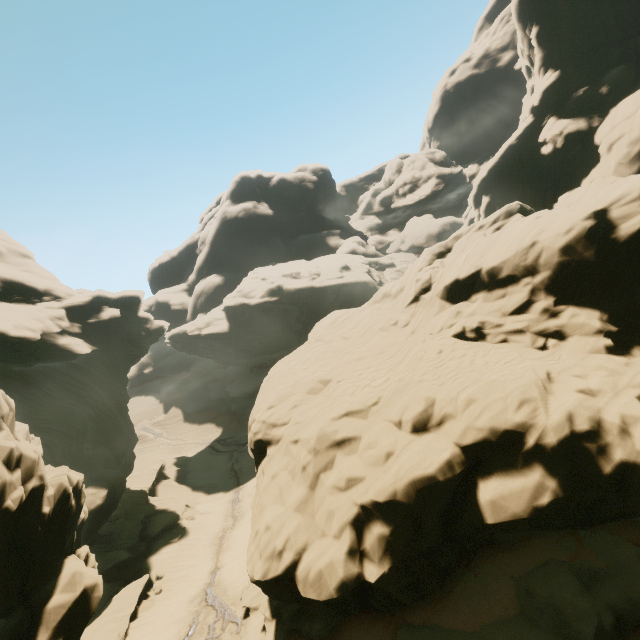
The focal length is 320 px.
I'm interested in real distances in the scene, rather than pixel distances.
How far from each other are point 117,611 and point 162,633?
13.0ft

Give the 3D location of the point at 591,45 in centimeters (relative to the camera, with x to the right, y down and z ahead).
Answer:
(2964, -2997, 3494)

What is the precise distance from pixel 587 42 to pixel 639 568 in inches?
1962

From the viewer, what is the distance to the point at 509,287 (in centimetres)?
1420

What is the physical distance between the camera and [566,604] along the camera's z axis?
28.1ft

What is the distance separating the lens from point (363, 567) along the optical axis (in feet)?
31.4

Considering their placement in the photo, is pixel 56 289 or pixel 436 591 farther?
pixel 56 289

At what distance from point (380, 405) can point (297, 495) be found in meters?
4.60

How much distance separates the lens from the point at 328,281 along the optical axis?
49.6 metres

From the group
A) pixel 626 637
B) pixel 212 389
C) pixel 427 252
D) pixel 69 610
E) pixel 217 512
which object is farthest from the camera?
pixel 212 389

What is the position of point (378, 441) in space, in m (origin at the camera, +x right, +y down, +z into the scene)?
(2.13, 4.41, 11.62)

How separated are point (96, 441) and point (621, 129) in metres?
53.7

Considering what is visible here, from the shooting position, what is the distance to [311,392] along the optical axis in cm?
1600

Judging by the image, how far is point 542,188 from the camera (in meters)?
38.2

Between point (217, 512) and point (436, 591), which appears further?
point (217, 512)

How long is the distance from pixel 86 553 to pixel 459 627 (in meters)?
14.2

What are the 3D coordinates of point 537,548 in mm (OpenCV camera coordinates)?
(6675, 7012, 9820)

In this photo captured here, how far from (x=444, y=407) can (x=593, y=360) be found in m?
5.05

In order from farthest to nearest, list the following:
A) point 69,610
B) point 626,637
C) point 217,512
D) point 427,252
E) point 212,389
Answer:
point 212,389, point 217,512, point 427,252, point 69,610, point 626,637

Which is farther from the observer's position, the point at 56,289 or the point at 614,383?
the point at 56,289

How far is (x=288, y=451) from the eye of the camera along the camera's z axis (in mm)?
13391

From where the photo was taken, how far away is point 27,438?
1842cm

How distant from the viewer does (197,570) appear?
2067cm
